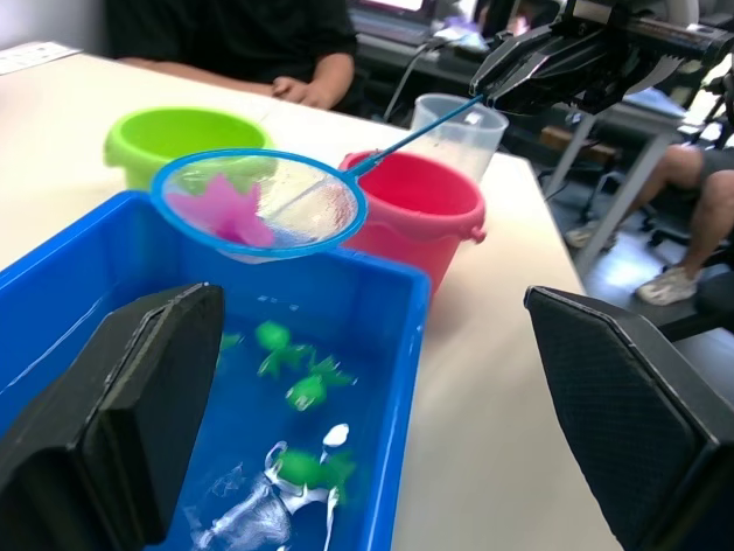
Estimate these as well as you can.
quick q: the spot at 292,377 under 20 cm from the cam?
No.
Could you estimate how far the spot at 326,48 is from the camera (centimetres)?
From the lens, the spot at 326,48 is about 97.9 cm away.
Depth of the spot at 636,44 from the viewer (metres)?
From the viewpoint of this photo, the spot at 636,44 is 0.200 m away.
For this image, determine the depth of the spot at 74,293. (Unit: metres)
The distance between the lens and the spot at 74,293 is 0.235 m.
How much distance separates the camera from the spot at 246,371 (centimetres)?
The spot at 246,371 has a depth from the camera of 25.2 cm.
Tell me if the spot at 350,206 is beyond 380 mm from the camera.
No.
